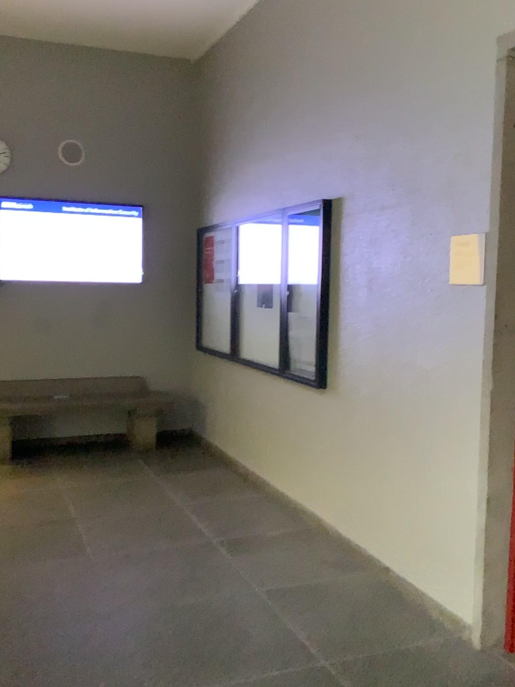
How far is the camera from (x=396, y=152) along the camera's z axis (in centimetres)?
340

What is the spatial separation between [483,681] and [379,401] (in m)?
1.35

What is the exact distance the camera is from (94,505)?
4.50m

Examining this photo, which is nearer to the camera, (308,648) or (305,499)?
(308,648)

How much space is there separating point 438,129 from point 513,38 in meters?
0.55

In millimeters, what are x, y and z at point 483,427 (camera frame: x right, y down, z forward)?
(907, 339, 2808)

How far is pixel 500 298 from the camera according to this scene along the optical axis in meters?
2.74

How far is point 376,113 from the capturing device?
355 centimetres

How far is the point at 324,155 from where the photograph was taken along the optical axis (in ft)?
13.4

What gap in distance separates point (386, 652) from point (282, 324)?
7.49 ft

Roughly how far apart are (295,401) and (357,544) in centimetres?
106

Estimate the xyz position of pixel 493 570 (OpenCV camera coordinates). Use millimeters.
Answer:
(955, 921, 2848)

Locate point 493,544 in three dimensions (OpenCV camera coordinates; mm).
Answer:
(950, 811, 2830)

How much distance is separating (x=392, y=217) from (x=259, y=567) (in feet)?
6.32

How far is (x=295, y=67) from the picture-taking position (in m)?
4.41

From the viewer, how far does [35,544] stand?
3838 millimetres

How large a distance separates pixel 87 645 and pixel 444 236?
2298 millimetres

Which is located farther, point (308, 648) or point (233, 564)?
point (233, 564)

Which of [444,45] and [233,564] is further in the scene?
[233,564]

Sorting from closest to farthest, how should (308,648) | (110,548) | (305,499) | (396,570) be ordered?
(308,648) → (396,570) → (110,548) → (305,499)

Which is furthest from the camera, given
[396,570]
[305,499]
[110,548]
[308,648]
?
[305,499]

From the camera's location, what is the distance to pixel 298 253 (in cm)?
441

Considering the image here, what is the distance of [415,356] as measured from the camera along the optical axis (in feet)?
10.8
